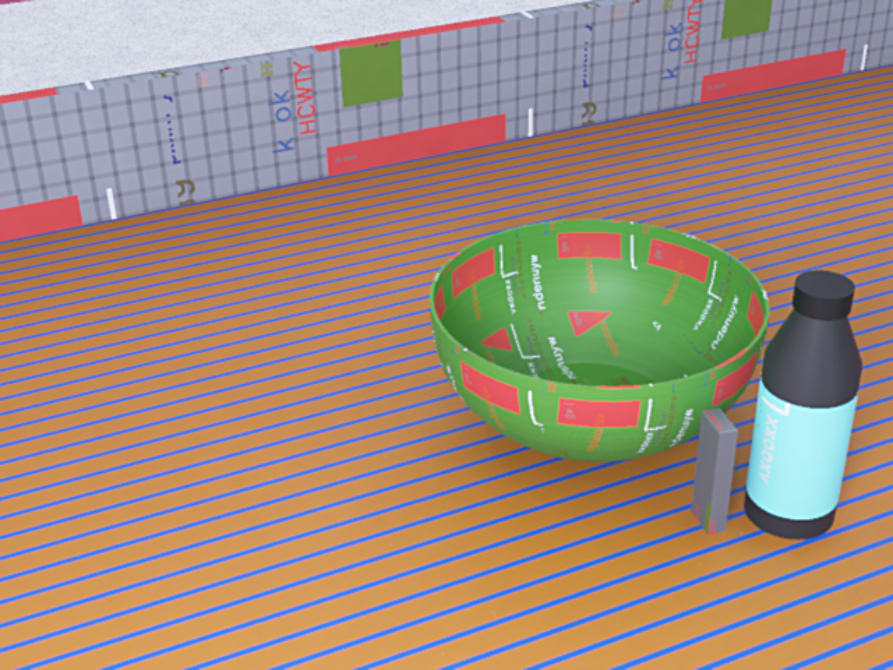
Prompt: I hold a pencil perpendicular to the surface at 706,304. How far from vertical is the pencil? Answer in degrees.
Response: 68

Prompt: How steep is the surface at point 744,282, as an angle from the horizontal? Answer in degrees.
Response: 88

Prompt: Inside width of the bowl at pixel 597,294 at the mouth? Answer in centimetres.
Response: 20

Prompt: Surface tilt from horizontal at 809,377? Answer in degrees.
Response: 68

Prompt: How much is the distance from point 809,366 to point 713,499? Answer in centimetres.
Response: 10

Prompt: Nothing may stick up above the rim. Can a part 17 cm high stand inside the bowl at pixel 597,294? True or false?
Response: false

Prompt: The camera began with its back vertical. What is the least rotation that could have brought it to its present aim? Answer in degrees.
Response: 32

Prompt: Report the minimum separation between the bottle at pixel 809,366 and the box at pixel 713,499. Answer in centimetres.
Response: 2

